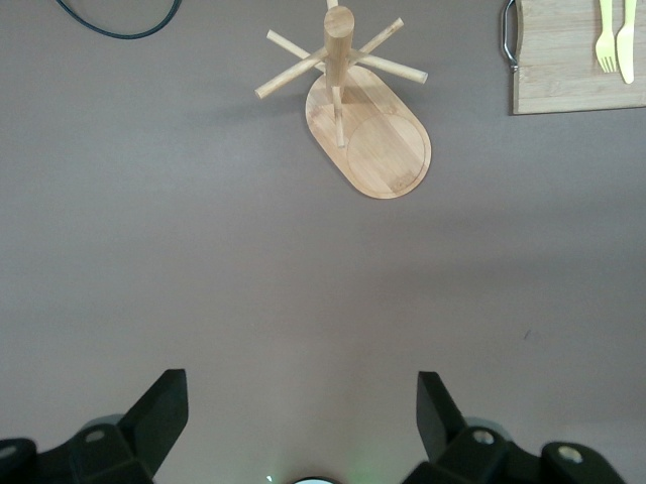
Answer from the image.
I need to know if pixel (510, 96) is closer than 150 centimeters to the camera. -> yes
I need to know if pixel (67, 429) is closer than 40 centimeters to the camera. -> no
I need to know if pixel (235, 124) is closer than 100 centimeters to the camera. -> yes
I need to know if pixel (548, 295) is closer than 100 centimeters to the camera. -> yes
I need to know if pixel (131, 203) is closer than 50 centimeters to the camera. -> no
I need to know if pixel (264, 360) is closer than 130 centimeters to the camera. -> yes
